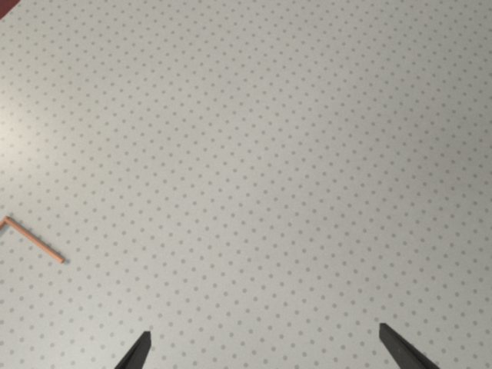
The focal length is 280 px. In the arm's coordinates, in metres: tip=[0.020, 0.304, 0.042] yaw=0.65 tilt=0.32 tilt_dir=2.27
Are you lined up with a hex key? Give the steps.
Hex key: pixel (31, 238)
Spot straight below the gripper: (256, 290)
Error right in the image ≈ -0.169 m
Error up in the image ≈ 0.042 m
Image right, in the arm's axes = (cos(yaw), sin(yaw)) = (cos(0.65), sin(0.65)) = (0.796, 0.605)
Image up, in the arm's axes = (-sin(yaw), cos(yaw)) = (-0.605, 0.796)
Move = error right * image right + error up * image up = -0.169 * (0.796, 0.605) + 0.042 * (-0.605, 0.796) = (-0.160, -0.069) m
Goal = tip + move = (0.020, 0.304) + (-0.160, -0.069) = (-0.140, 0.235) m
Length of the move = sqrt((-0.160)^2 + (-0.069)^2) = 0.174 m
Lined up (within 0.02 m)? 0.174 >= 0.02, so no
